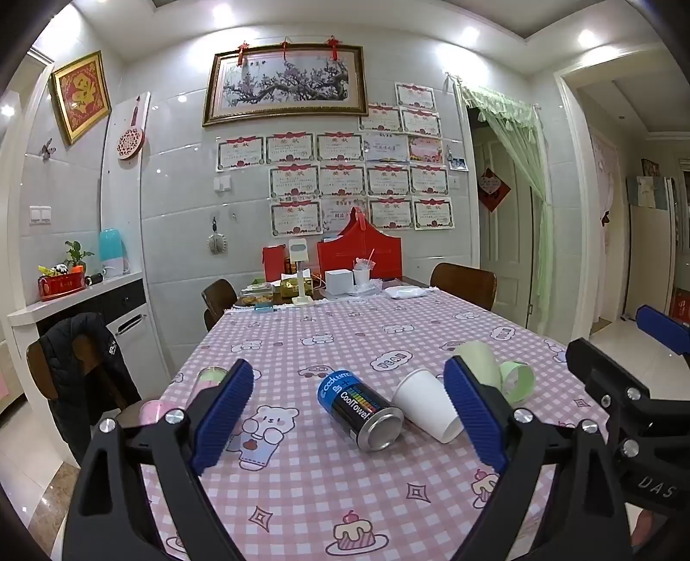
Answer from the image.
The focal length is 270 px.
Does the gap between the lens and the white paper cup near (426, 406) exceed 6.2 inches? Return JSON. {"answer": true}
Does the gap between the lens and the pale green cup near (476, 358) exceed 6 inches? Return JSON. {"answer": true}
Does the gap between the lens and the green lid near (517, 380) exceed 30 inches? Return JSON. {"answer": false}
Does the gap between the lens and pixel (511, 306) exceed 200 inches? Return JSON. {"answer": false}
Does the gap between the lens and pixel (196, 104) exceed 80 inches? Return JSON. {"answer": false}
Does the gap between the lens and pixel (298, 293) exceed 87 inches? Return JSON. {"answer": false}
